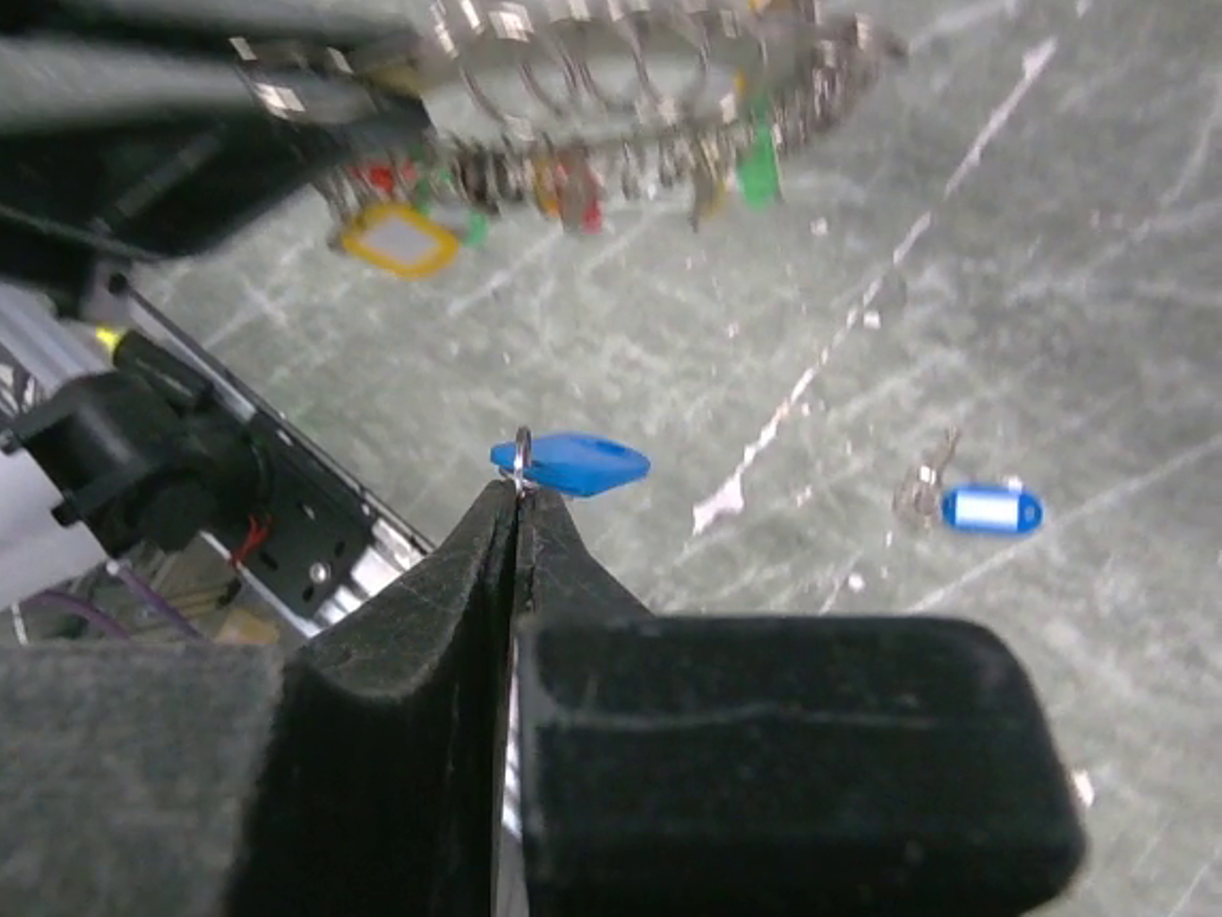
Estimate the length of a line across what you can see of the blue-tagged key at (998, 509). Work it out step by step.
Real size ≈ 4.9 cm
Edges: (941, 509), (1041, 509)
Size in pixels = 1041 − 941 = 100 px
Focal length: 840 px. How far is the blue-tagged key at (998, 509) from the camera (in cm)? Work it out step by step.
Depth = focal length × real size ÷ size in pixels = 840 × 4.9 ÷ 100 = 41.2 cm
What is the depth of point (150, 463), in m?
0.407
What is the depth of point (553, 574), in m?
0.103
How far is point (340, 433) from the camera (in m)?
0.532
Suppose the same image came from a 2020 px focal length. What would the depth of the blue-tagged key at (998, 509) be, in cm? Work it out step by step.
Depth = focal length × real size ÷ size in pixels = 2020 × 4.9 ÷ 100 = 99.0 cm
